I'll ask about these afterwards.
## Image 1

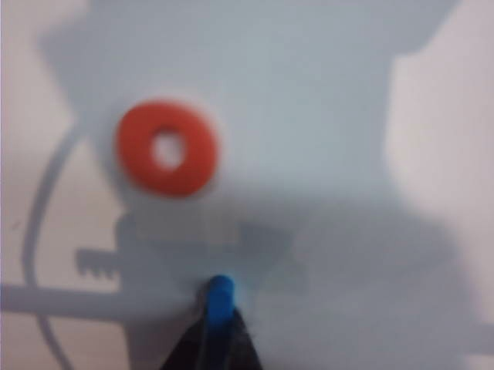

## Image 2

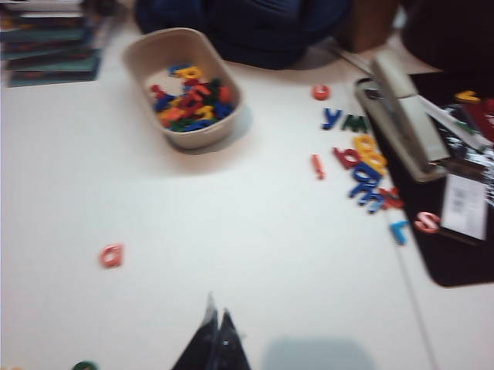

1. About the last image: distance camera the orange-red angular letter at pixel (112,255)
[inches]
14 inches
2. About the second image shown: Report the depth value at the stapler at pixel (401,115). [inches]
16 inches
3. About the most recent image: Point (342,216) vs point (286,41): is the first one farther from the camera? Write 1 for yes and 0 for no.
0
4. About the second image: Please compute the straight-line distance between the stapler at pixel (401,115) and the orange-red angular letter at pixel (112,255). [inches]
14 inches
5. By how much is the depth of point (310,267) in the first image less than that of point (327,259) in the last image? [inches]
10 inches
